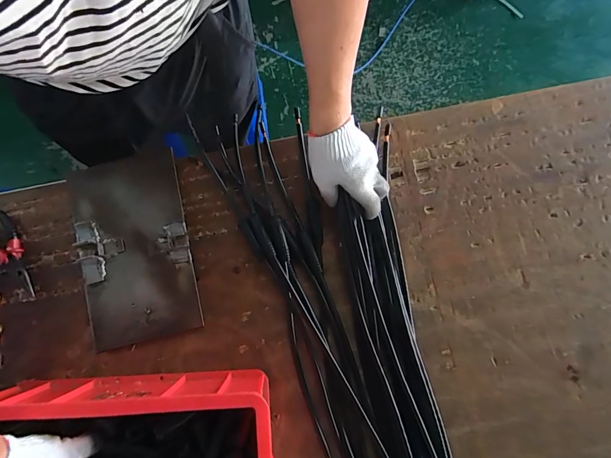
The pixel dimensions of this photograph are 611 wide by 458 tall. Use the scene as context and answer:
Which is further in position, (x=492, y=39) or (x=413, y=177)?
(x=492, y=39)

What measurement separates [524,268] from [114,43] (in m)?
0.629

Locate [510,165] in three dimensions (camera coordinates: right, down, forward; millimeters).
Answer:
(333, -104, 612)

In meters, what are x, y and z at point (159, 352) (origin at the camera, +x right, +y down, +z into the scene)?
(-0.231, 0.195, 0.535)

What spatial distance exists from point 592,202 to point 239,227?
57.1 centimetres

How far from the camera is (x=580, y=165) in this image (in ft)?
2.052

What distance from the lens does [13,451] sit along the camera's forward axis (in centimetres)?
34.5

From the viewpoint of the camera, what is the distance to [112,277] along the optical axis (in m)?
0.532

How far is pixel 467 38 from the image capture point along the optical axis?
4.970ft

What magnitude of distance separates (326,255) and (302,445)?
0.287m

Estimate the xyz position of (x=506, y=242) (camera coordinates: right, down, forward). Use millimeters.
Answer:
(317, 22, 594)

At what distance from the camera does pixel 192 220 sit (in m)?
0.571

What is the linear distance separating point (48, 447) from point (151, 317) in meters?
0.195

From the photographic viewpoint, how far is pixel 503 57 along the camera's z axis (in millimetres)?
1496

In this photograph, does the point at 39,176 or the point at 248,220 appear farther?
the point at 39,176

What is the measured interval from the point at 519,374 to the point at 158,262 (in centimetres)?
57.9

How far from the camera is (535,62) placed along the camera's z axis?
149.7cm

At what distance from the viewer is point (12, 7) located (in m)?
0.208

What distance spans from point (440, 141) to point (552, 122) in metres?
0.191

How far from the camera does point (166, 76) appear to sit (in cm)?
49.8

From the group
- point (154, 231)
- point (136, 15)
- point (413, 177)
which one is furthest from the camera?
point (413, 177)

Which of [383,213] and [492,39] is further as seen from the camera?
[492,39]

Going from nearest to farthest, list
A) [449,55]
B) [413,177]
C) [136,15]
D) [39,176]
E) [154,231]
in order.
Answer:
[136,15], [154,231], [413,177], [39,176], [449,55]
